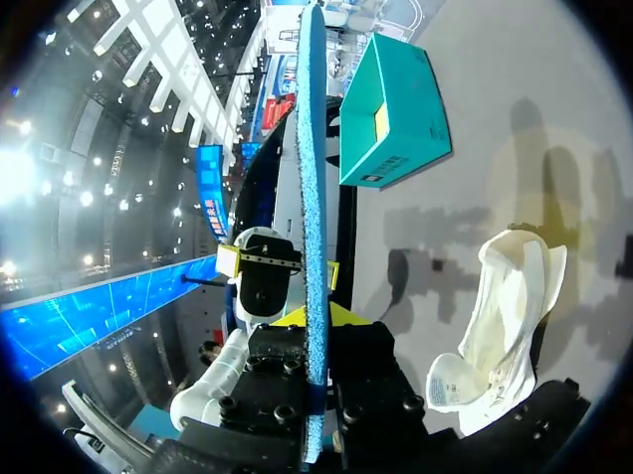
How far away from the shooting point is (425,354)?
0.36 m

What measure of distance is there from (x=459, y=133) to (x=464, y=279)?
0.850 feet

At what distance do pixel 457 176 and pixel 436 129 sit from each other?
95mm

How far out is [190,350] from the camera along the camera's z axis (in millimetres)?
5868

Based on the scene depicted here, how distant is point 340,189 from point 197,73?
21.814ft

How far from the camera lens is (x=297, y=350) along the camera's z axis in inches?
3.03

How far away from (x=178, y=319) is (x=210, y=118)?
7.13m

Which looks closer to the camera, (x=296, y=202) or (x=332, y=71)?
(x=296, y=202)

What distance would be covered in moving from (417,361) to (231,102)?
8.23 metres

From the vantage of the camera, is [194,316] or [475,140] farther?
[194,316]

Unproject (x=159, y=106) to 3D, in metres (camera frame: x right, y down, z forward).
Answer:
(-4.413, -3.545, 3.800)

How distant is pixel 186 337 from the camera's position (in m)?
5.89

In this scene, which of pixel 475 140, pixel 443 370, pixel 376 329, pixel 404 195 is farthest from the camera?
pixel 404 195

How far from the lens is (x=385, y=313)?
1.913 feet

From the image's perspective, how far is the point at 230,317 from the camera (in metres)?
2.64

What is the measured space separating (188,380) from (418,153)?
9.23 m

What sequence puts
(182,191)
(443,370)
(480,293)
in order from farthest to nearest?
1. (182,191)
2. (480,293)
3. (443,370)

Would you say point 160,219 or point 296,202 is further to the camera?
point 160,219

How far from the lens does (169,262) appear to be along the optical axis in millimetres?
5418

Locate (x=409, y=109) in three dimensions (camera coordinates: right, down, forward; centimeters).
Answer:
(16.3, -22.3, 29.7)

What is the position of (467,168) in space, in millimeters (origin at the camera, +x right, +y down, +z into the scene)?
(256, -114, 278)

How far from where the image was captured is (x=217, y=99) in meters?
5.73

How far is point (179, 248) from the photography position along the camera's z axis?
585.8cm
